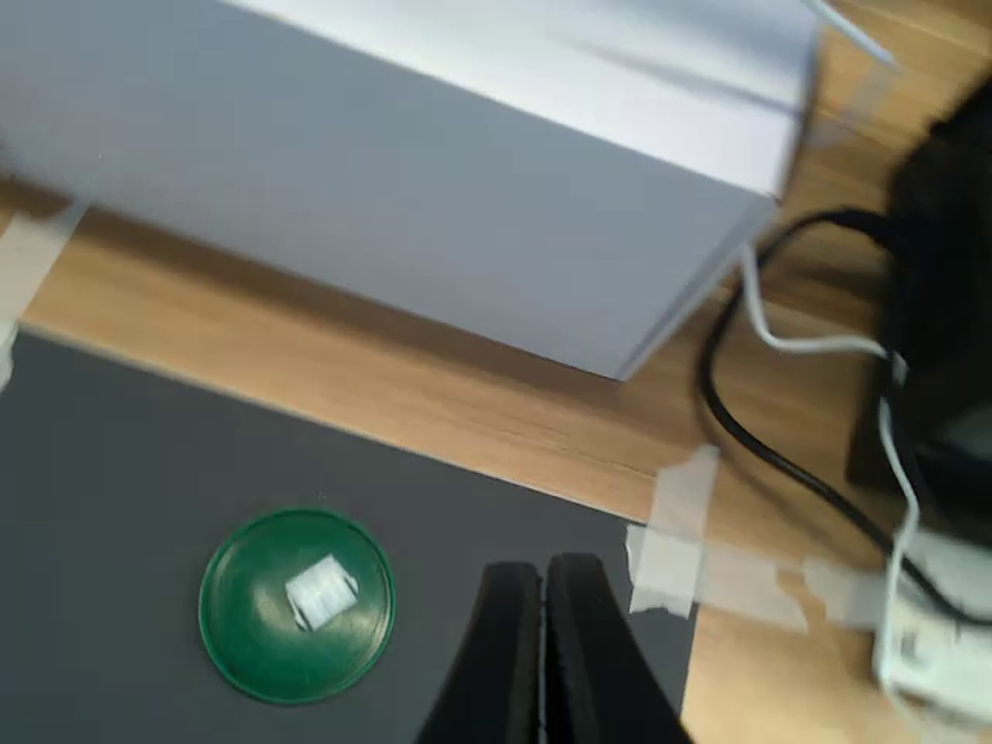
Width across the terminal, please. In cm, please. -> 2.9
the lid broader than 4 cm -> yep
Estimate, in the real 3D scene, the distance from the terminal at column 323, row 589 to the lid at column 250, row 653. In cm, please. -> 4.2
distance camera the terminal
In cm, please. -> 44.7
